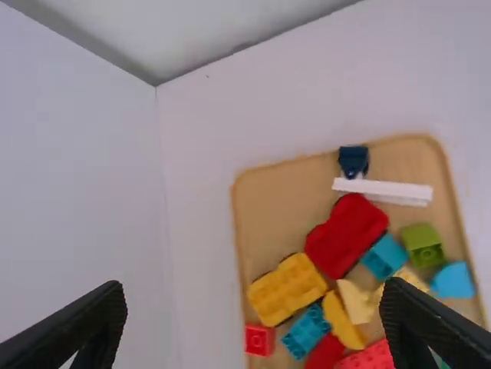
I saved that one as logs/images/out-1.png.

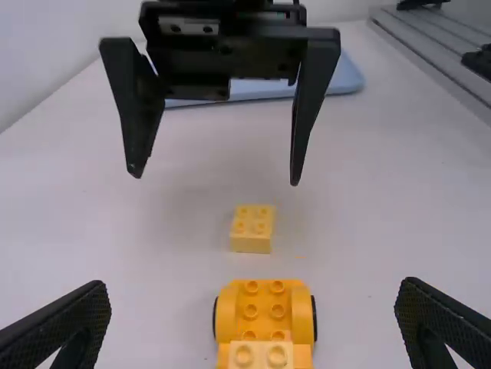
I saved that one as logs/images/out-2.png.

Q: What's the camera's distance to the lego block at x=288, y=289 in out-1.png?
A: About 0.36 m from the camera.
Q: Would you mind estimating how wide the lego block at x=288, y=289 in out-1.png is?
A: Approximately 0.05 m.
